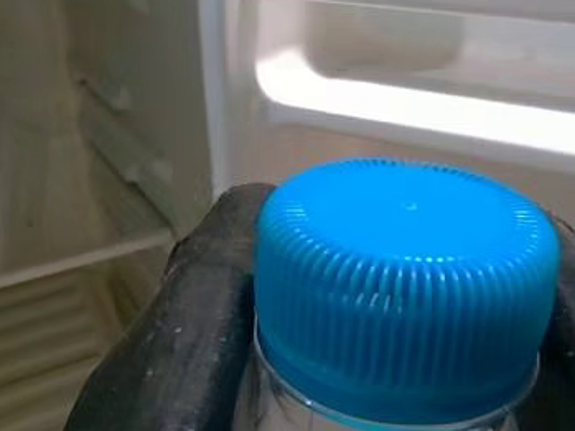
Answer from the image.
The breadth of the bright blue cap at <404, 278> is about 29 mm.
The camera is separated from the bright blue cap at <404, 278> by 57 mm.
